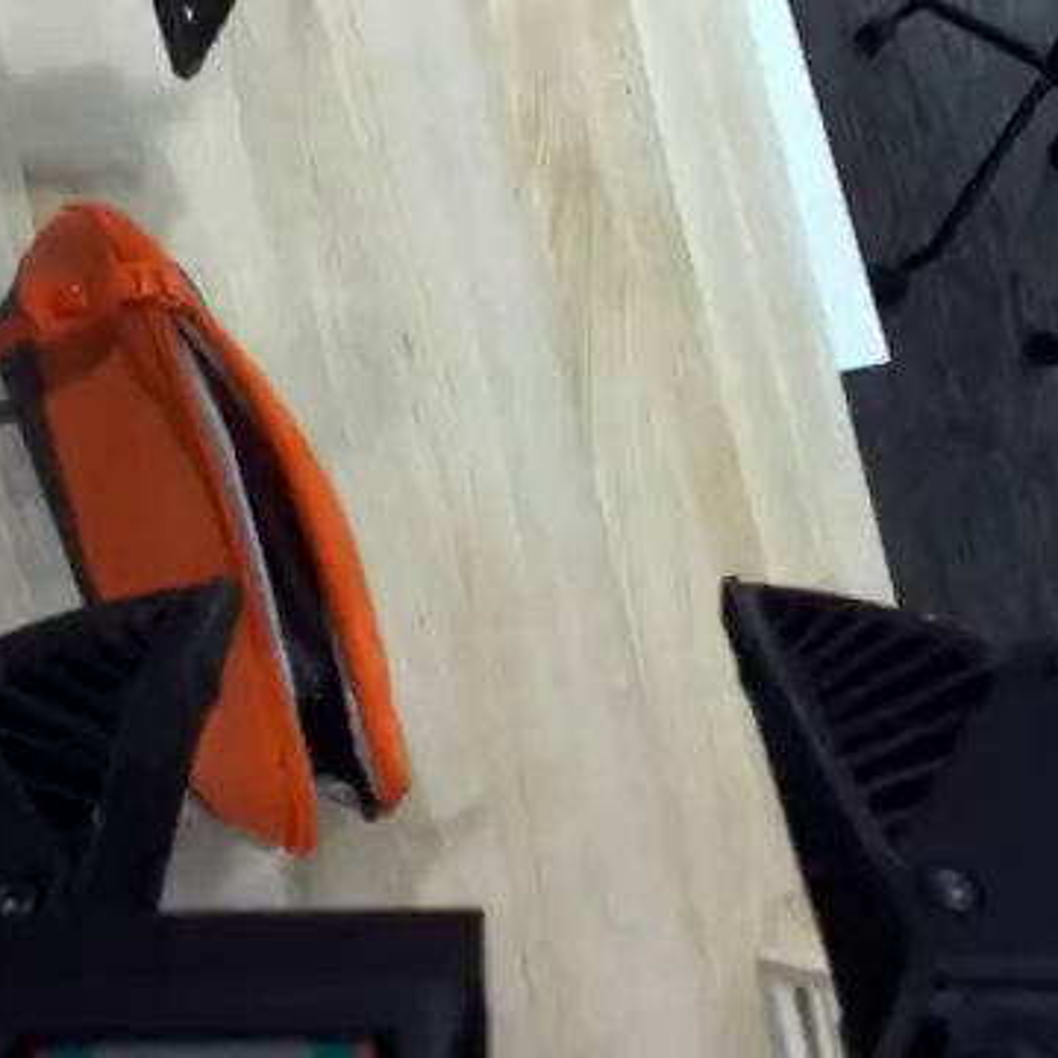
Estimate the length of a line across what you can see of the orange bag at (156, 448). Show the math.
Physical size ≈ 22.8 cm
Opposite edges: (36, 235), (358, 806)
Size in the image = √((358 − 36)² + (806 − 235)²) = 656 px
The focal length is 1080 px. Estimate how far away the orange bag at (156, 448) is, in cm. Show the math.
Distance = focal length × physical size ÷ size in the image = 1080 × 22.8 ÷ 656 = 37.5 cm
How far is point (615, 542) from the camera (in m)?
0.51
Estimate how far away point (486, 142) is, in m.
0.52
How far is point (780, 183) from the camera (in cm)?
61.1
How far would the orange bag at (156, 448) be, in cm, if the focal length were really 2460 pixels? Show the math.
Distance = focal length × physical size ÷ size in the image = 2460 × 22.8 ÷ 656 = 85.5 cm
